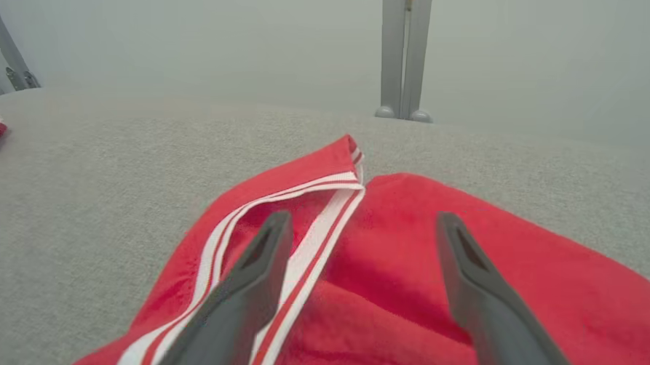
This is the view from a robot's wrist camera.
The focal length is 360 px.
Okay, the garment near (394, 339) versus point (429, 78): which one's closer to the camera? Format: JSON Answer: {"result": "garment near (394, 339)"}
